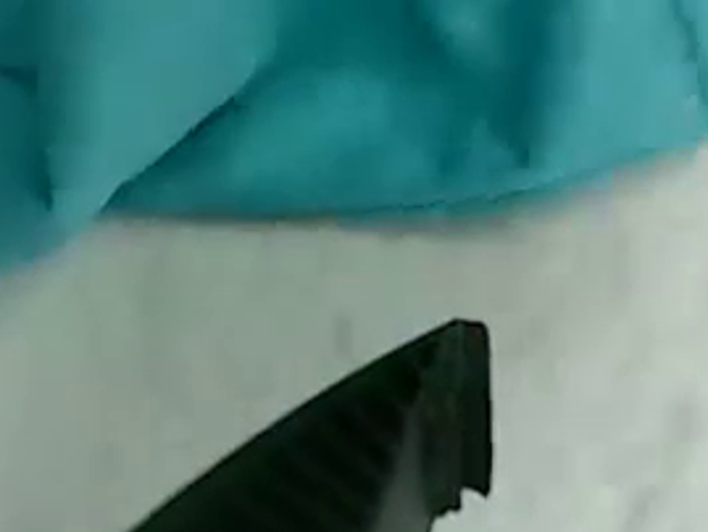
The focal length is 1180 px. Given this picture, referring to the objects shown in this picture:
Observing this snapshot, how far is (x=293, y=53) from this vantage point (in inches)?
9.38

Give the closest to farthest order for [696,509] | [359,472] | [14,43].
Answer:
1. [359,472]
2. [696,509]
3. [14,43]

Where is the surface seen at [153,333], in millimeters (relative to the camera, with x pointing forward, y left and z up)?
(235, 37, -12)

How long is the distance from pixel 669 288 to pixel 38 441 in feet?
0.391

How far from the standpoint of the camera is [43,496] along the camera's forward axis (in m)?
0.226

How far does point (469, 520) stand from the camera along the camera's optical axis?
0.697ft

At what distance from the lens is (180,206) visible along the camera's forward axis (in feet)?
0.794

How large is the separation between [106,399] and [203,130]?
0.053 metres

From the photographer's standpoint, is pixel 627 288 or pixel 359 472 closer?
pixel 359 472

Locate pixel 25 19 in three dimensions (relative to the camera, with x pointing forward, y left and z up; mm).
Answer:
(262, 68, 52)

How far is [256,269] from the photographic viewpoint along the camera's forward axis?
0.775 ft

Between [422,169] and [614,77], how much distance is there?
4.1 cm

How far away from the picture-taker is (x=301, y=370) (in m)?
0.228

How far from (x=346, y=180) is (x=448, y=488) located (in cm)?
11.5

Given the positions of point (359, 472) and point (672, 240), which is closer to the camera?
point (359, 472)

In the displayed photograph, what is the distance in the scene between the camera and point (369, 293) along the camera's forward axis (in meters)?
0.231

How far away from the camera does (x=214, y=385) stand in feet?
0.751

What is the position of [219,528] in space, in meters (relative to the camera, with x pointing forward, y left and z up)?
(0.103, 0.011, -0.022)

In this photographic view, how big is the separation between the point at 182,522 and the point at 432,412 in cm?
2.8

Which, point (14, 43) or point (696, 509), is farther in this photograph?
point (14, 43)

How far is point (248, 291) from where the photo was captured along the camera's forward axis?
235 millimetres

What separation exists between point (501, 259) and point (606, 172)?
0.028m

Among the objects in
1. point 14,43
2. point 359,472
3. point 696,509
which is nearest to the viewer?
point 359,472
